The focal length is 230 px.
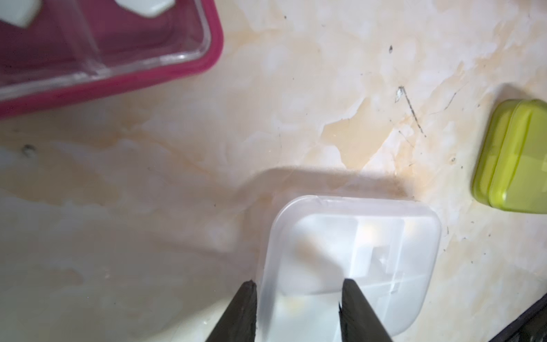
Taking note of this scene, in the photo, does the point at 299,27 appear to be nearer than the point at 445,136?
Yes

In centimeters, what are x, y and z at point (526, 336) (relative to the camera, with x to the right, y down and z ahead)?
(27.3, 16.7, 22.9)

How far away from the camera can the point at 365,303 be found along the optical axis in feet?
0.259

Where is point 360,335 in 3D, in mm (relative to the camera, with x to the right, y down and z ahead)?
(26, 45, 67)

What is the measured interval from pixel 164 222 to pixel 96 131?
1.35 inches

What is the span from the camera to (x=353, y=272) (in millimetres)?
97

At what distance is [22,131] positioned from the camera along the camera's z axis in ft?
0.228

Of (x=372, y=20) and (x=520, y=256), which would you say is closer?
(x=372, y=20)

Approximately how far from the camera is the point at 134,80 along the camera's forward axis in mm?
65

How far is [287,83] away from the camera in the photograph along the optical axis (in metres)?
0.092

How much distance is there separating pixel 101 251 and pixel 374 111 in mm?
121

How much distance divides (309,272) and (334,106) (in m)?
0.066

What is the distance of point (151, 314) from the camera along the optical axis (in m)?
0.093

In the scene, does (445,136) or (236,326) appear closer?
(236,326)

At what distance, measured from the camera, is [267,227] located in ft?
0.334

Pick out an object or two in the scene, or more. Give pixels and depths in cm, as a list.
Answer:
- white square pillbox [321,259]: 9.1 cm

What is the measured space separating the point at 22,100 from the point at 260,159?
2.54 inches

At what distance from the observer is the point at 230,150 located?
0.090 m
